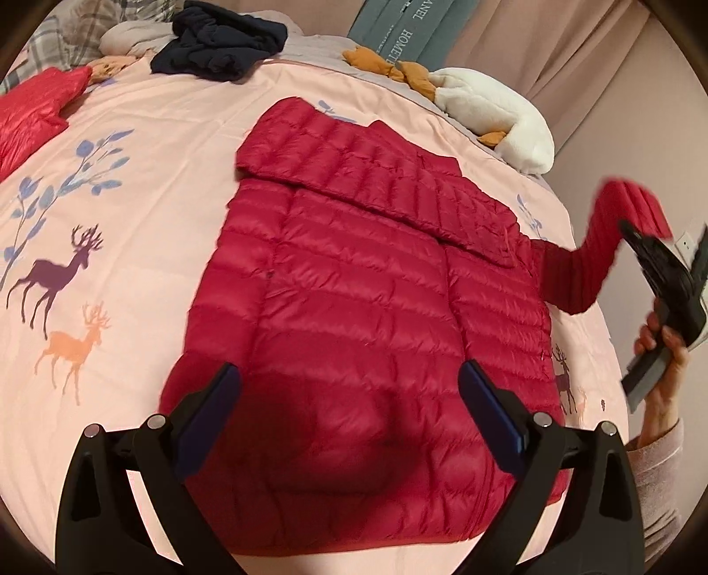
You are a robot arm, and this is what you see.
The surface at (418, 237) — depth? Estimated at 27.3 centimeters.
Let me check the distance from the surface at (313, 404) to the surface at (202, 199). Around 21.6 centimeters, point to point.
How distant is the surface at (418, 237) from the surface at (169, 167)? ~29.2 centimeters
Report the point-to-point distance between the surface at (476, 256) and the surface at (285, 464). Looks like 28.7 centimeters.
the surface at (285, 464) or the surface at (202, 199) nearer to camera The surface at (285, 464) is nearer.
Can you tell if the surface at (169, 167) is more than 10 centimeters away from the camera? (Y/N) Y
